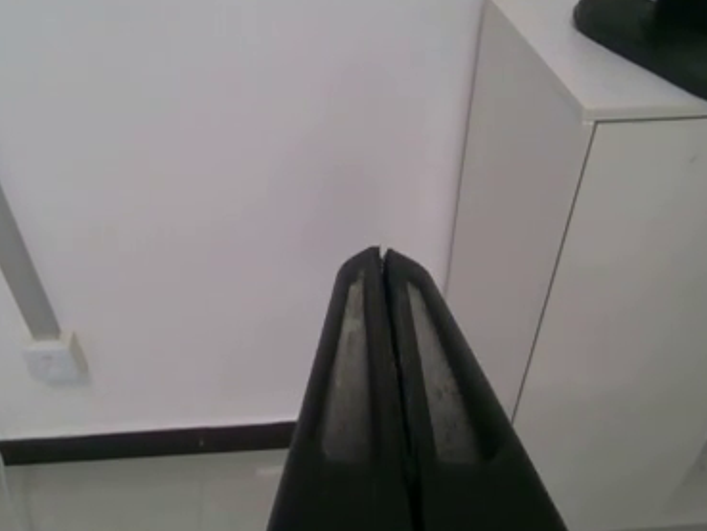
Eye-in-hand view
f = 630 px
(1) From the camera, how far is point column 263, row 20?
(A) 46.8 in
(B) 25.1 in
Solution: (B) 25.1 in
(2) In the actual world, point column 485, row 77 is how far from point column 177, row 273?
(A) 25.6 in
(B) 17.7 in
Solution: (B) 17.7 in
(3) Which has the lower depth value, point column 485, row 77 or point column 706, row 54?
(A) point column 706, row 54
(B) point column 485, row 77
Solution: (A) point column 706, row 54
